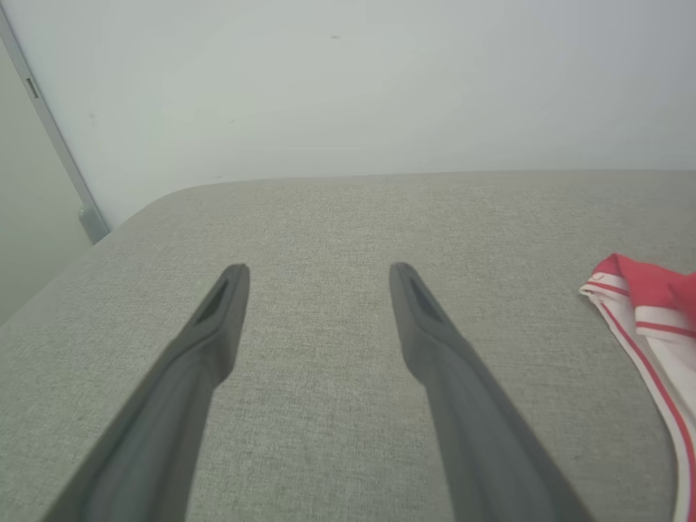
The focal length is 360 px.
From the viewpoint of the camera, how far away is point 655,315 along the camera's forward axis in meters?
0.203

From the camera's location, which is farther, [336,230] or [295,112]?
[295,112]

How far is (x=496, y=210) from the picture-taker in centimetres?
35.4

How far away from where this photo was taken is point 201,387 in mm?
73

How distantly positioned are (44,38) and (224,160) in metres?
0.394

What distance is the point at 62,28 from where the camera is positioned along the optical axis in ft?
1.907

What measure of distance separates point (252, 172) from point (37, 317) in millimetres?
483

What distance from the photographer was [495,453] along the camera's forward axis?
59 millimetres

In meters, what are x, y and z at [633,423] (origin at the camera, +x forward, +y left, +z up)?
(0.183, -0.147, -0.084)

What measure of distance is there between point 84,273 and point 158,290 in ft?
0.397

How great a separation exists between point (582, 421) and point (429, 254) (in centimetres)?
15.6

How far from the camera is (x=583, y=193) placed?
372mm

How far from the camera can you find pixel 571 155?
2.019ft

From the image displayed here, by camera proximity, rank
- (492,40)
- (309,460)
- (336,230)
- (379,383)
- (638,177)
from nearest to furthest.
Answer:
(309,460)
(379,383)
(336,230)
(638,177)
(492,40)

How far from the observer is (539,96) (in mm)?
567

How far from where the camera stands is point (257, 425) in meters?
0.200

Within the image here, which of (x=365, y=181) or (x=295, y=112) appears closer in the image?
(x=365, y=181)

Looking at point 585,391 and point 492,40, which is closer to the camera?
point 585,391

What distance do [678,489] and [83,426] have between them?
31.9 centimetres

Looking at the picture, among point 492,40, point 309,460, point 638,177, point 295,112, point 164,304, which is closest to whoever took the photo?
point 309,460

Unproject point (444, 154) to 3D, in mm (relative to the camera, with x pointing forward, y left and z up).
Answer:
(643, -174, 194)

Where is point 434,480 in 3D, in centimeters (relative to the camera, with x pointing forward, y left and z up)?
(17.4, -4.2, -10.7)

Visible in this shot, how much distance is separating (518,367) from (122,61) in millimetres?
778
